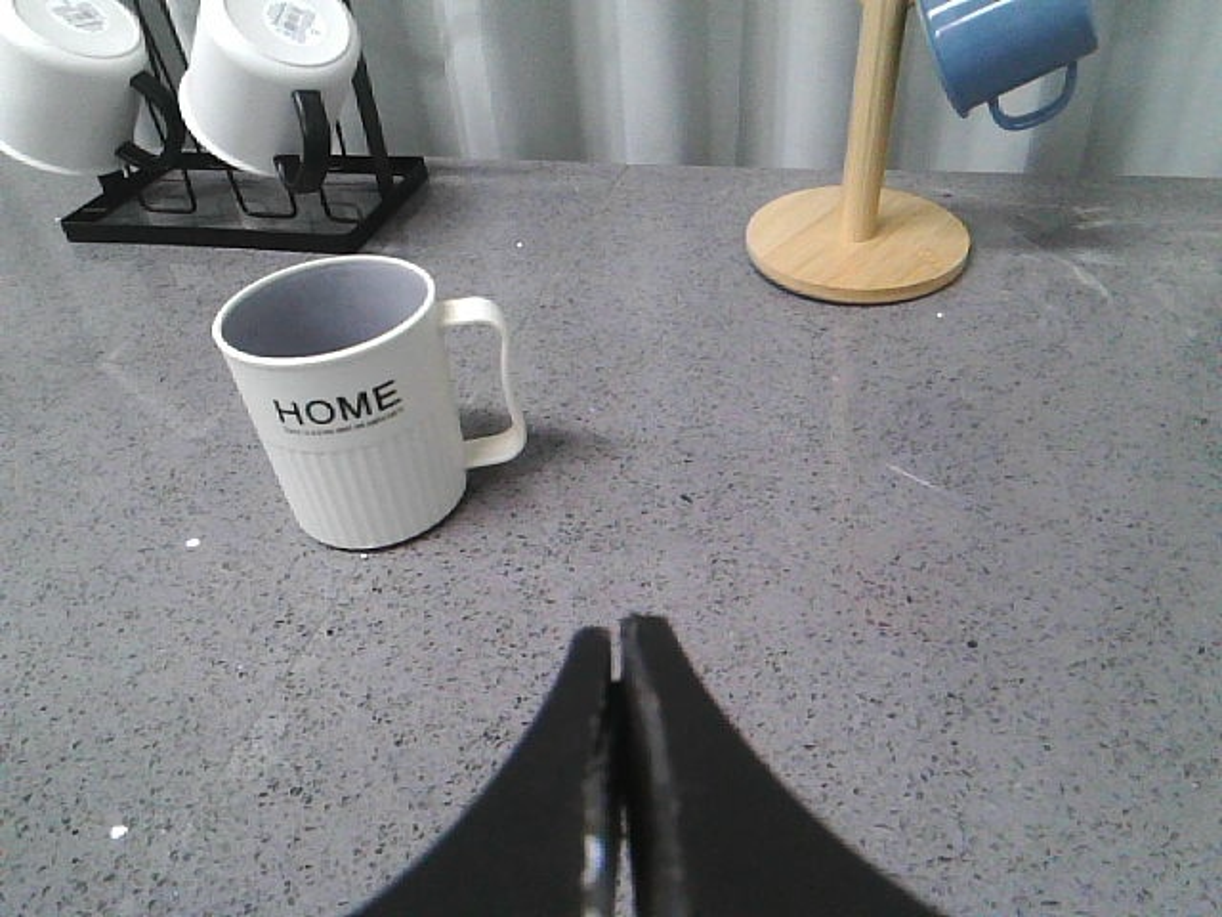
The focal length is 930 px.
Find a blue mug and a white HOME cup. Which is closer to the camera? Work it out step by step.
Blue mug: pixel (995, 46), depth ≈ 43.2 cm
White HOME cup: pixel (333, 358), depth ≈ 32.3 cm
Depths: 32.3 < 43.2
Closer: white HOME cup
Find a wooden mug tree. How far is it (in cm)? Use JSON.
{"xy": [867, 243], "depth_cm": 53.7}
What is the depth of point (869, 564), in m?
0.358
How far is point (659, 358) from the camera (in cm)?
48.6
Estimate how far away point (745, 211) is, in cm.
62.0
